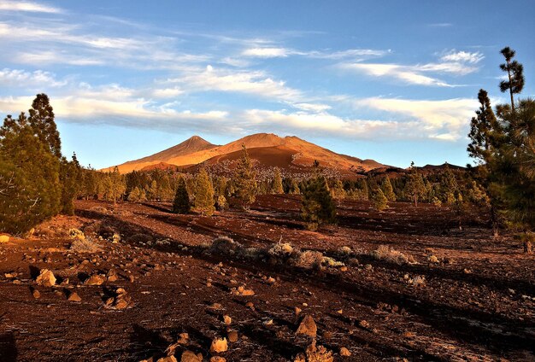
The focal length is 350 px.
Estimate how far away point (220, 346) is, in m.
5.19
